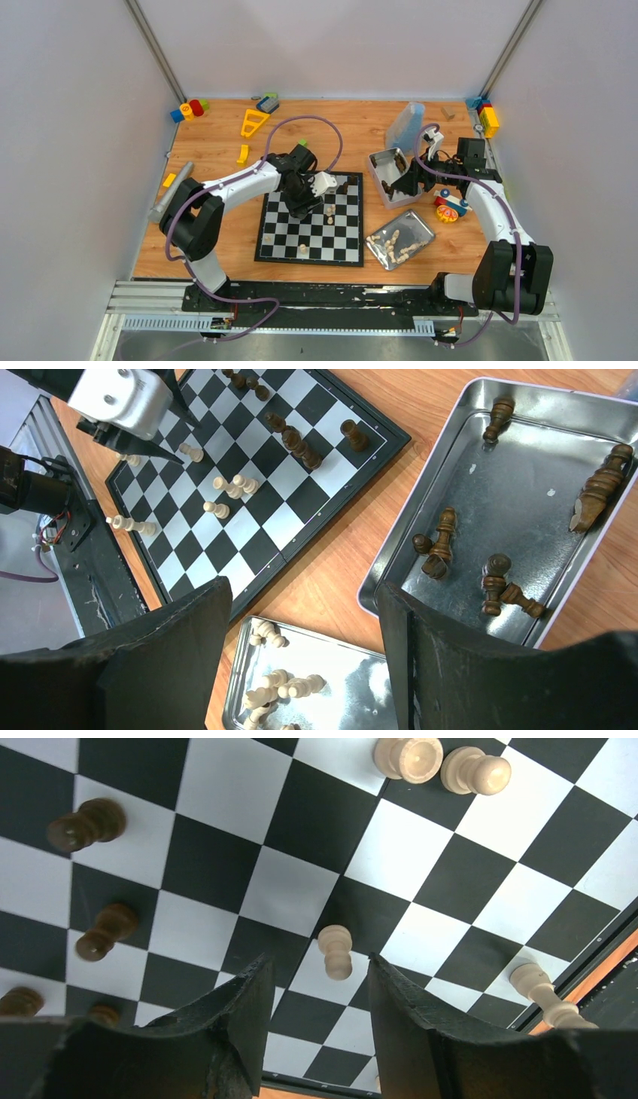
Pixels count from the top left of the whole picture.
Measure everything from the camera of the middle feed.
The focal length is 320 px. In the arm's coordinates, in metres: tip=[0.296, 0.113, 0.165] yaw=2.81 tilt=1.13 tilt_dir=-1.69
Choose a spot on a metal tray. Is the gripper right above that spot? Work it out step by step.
Metal tray: pixel (518, 467)
Going straight down, the gripper lands at: (365, 598)
Offset right in the picture ≈ 0.116 m
Offset up in the picture ≈ 0.100 m
Picture right, in the arm's axes = (cos(yaw), sin(yaw)) = (cos(2.81), sin(2.81)) = (-0.946, 0.326)
Picture up, in the arm's axes = (-sin(yaw), cos(yaw)) = (-0.326, -0.946)
Move = offset right * picture right + offset up * picture up = 0.116 * (-0.946, 0.326) + 0.100 * (-0.326, -0.946) = (-0.142, -0.057) m
New position = tip + move = (0.296, 0.113) + (-0.142, -0.057) = (0.154, 0.056) m
Length of the move = sqrt((-0.142)^2 + (-0.057)^2) = 0.153 m
Lined up (within 0.02 m)? 0.153 >= 0.02, so no
